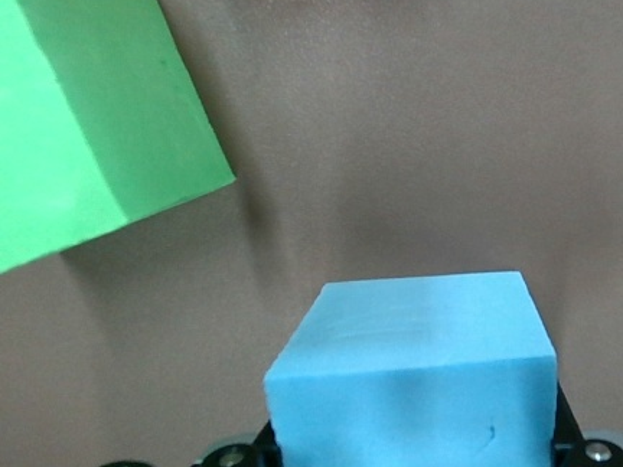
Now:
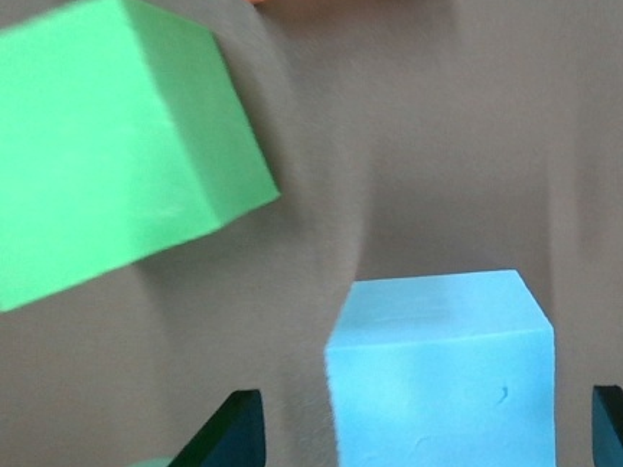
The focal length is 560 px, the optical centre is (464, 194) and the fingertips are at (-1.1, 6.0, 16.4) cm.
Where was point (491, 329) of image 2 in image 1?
[476, 352]
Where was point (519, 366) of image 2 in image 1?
[510, 401]
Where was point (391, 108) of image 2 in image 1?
[368, 76]
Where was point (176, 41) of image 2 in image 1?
out of view
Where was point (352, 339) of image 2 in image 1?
[303, 363]
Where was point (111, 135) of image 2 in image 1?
out of view
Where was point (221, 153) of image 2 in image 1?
[144, 128]
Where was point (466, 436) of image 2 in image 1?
out of view
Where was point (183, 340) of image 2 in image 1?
[127, 351]
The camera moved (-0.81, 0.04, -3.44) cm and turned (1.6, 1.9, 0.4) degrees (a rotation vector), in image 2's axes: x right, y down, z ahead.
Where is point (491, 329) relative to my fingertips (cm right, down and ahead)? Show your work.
In image 1: (476, 352)
Lens distortion: small
Without the rotation = (476, 352) rotated by (-1.6, -1.9, -0.4) degrees = (459, 369)
Parallax in y = 369 - 329 = 40 px
Pixels from centre = 369 - 194 = 175 px
Depth = (focal length * move down - pixels from centre * move ahead) / parallax = (560 * 0.04 - 175 * (-3.44)) / 40 = (22.4 - (-602)) / 40 = 624.4 / 40 = 15.6 cm
Right of the camera = (x - centre x) * depth / focal length = (491 - 464) * 15.6 / 560 = 0.8 cm
Down from the camera = (y - centre y) * depth / focal length = (329 - 194) * 15.6 / 560 = 3.8 cm
Offset = (right, down, depth) - fingertips = (0.8, 3.8, 15.6) - (-1.1, 6.0, 16.4) = (1.9, -2.2, -0.8) cm
Would closing now pinch that exact spot? no
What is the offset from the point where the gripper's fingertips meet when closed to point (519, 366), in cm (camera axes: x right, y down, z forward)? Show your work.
In image 1: (510, 401)
Lens distortion: small
Without the rotation = (510, 401) rotated by (-1.6, -1.9, -0.4) degrees = (493, 418)
Parallax in y = 418 - 366 = 52 px
Pixels from centre = 418 - 194 = 224 px
Depth = (focal length * move down - pixels from centre * move ahead) / parallax = (560 * 0.04 - 224 * (-3.44)) / 52 = (22.4 - (-770.56)) / 52 = 792.96 / 52 = 15.2 cm
Right of the camera = (x - centre x) * depth / focal length = (519 - 464) * 15.2 / 560 = 1.5 cm
Down from the camera = (y - centre y) * depth / focal length = (366 - 194) * 15.2 / 560 = 4.7 cm
Offset = (right, down, depth) - fingertips = (1.5, 4.7, 15.2) - (-1.1, 6.0, 16.4) = (2.6, -1.3, -1.2) cm
Would closing now pinch that exact spot? maybe
